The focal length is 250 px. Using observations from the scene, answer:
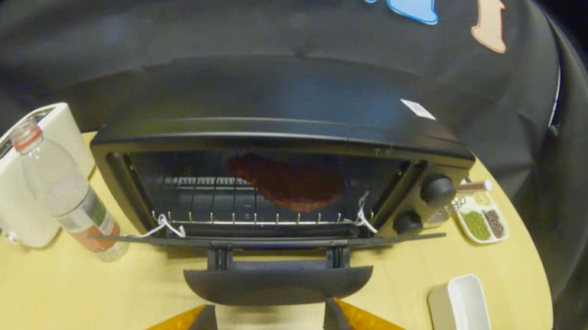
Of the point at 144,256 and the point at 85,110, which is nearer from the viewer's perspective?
the point at 144,256

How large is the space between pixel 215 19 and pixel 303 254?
0.510 metres

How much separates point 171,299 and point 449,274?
1.200 feet

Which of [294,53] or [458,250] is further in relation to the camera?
[294,53]

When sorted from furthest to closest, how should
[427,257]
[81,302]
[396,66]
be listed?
[396,66] → [427,257] → [81,302]

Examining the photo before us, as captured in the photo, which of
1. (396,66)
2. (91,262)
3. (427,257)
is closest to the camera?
(91,262)

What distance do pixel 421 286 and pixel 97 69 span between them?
75.4 centimetres

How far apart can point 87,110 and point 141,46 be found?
0.235 m

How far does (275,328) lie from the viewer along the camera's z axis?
0.637ft

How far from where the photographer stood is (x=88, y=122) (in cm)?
46.0

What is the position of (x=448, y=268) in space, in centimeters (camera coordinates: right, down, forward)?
(23.2, 15.6, 27.4)

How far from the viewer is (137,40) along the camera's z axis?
0.376 metres

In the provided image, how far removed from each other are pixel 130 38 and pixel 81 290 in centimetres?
53.2

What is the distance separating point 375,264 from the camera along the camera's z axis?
27.1 centimetres

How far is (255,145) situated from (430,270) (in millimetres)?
301

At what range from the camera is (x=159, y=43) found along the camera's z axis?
40.2cm

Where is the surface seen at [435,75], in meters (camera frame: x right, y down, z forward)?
(0.311, -0.233, 0.438)

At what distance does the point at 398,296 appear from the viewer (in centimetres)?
23.6

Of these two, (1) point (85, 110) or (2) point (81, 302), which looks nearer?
(2) point (81, 302)

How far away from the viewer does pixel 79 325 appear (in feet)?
0.449

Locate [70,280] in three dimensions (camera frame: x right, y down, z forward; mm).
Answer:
(-289, 159, 181)

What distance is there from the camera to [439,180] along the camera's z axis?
0.585 feet

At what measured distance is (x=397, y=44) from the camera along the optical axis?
39.8cm
